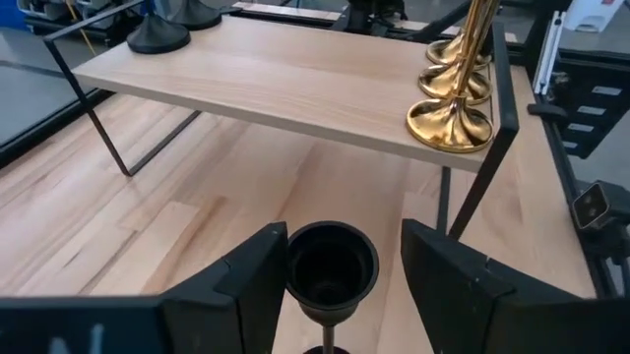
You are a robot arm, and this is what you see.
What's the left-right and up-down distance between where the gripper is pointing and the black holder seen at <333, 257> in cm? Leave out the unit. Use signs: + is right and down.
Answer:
(-0.5, 0.9)
